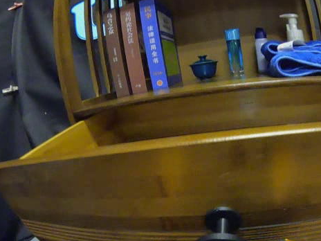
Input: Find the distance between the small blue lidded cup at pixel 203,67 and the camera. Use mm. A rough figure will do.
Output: approximately 541 millimetres
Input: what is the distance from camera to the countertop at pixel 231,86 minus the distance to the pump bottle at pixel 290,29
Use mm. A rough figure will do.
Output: approximately -159 millimetres
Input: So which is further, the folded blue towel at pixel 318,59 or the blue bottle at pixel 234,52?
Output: the blue bottle
